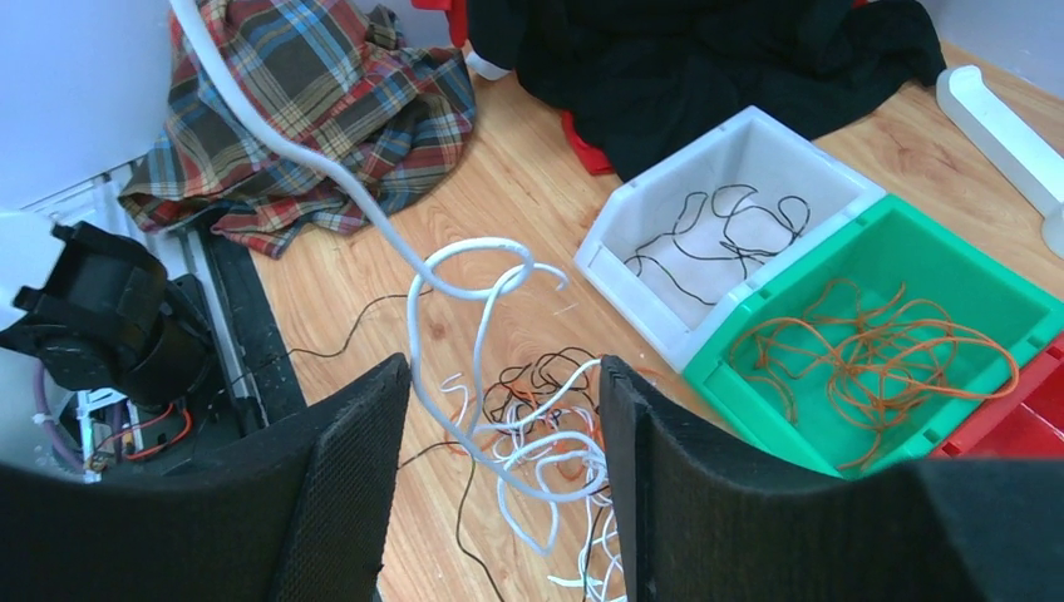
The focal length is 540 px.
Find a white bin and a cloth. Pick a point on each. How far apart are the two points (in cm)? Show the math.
White bin: pixel (752, 156), depth ≈ 43.3 cm
Cloth: pixel (364, 97), depth ≈ 46.4 cm
Difference in the image plane ≈ 32.7 cm
Depth difference = 46.4 − 43.3 = 3.1 cm
Total distance = √(difference in the image plane² + depth difference²) = √(32.7² + 3.1²) = 32.8 cm
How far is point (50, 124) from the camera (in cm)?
53.8
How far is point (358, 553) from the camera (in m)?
0.102
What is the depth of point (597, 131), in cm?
50.2
